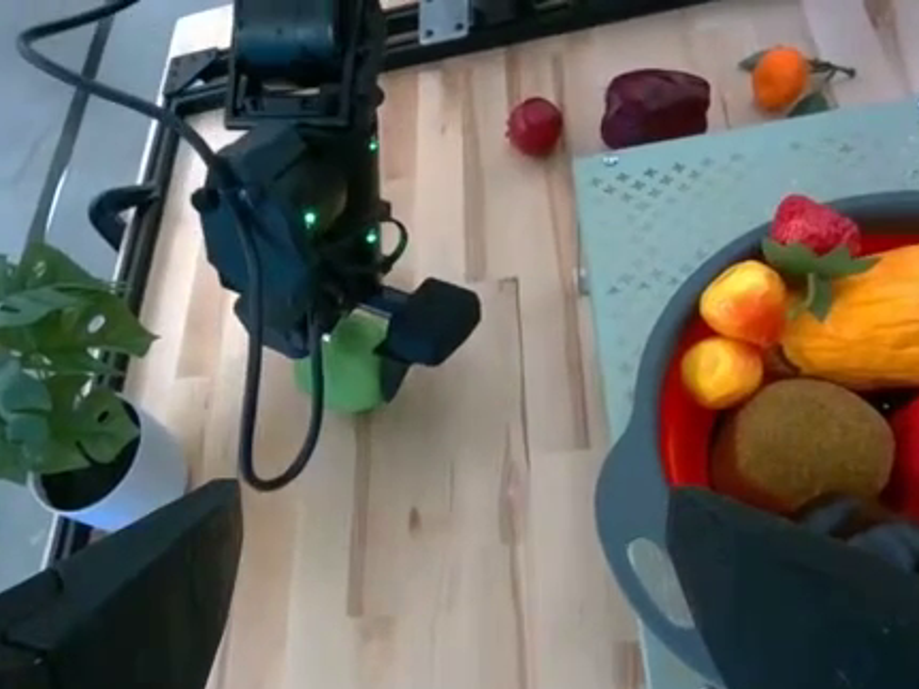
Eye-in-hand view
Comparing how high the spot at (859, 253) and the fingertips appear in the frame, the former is higher.
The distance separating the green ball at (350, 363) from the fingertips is 38.4 cm.
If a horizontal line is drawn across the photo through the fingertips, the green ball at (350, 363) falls above it.
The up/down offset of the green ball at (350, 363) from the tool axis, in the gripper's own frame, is 9.4 cm down.
